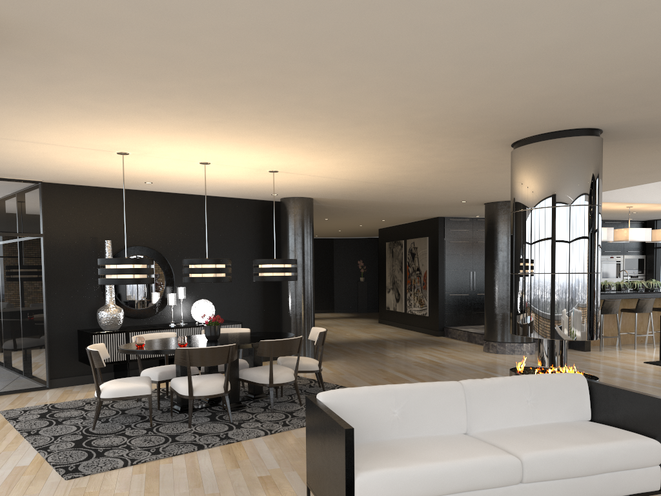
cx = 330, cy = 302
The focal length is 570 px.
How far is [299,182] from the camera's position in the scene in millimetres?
7744

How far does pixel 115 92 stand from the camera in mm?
3814

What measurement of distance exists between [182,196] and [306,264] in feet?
7.29

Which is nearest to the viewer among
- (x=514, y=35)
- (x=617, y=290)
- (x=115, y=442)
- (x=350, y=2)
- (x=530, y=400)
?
(x=350, y=2)

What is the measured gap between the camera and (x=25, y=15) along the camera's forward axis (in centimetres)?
266

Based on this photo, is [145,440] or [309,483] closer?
[309,483]

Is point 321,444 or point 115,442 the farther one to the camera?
point 115,442

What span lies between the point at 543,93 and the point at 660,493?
8.80 feet

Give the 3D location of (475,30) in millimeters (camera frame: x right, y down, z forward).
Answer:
(734, -1377, 2886)

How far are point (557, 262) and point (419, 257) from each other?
880cm

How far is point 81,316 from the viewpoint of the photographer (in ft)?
25.7

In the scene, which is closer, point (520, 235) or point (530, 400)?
point (530, 400)

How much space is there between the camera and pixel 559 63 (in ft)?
11.0

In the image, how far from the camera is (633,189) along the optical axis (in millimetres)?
10599

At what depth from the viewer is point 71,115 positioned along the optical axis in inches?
171

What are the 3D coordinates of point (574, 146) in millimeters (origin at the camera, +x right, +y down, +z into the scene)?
(2112, -1349, 4940)

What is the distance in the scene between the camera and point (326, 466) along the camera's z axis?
315cm

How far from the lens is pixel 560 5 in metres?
2.62

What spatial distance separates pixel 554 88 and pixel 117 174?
5185 mm

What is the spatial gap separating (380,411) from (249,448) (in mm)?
1863

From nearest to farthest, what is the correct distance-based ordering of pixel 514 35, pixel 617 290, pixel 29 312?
1. pixel 514 35
2. pixel 29 312
3. pixel 617 290

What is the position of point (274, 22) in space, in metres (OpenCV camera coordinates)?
(-0.27, -1.36, 2.77)

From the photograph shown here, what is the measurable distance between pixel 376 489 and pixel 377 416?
68cm
